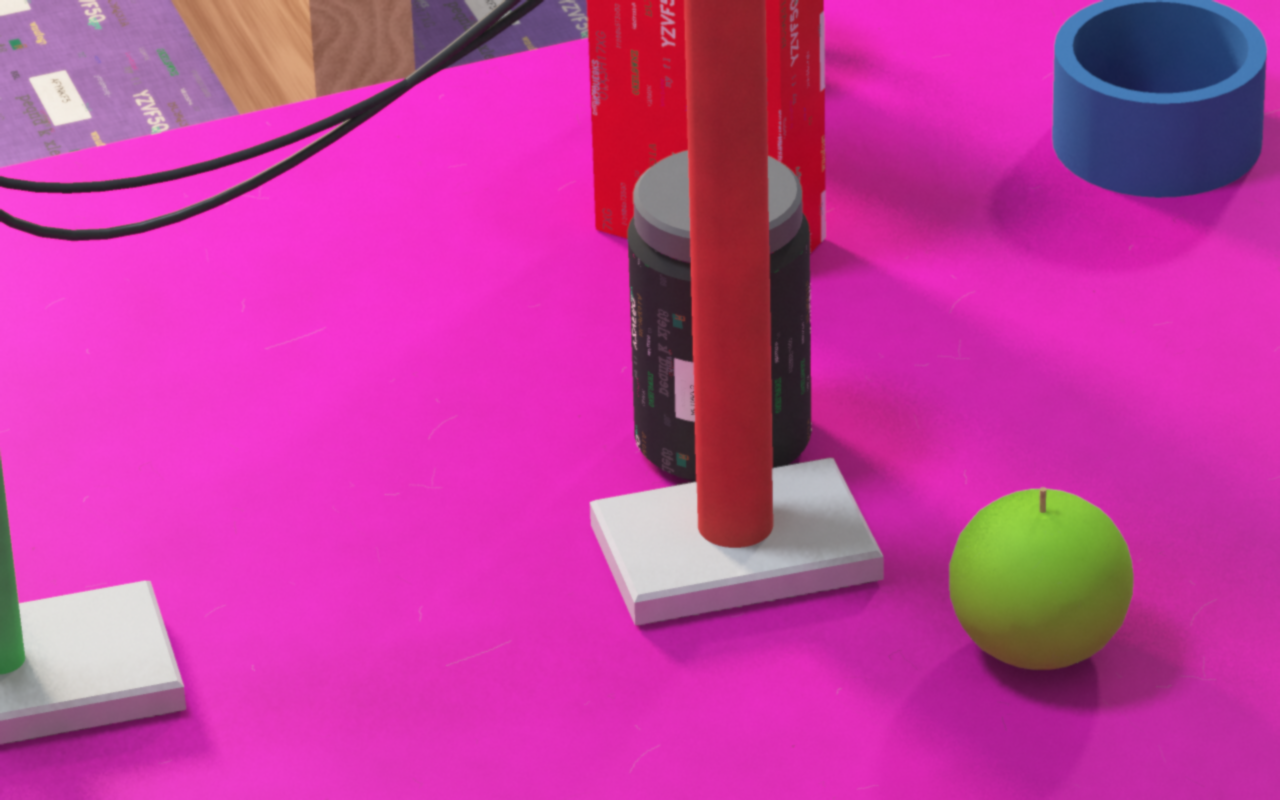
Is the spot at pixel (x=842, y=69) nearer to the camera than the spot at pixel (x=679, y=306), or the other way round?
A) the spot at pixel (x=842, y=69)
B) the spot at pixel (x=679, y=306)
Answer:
B
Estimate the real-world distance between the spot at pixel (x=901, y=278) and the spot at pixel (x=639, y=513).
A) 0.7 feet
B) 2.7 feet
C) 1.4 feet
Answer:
A
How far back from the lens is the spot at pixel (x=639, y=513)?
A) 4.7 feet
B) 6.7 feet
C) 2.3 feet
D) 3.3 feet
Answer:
B
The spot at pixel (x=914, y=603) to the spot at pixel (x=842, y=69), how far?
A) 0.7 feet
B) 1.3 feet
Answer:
B
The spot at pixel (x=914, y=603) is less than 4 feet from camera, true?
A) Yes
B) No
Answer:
B
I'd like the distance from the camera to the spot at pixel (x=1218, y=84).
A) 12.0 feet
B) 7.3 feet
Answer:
B
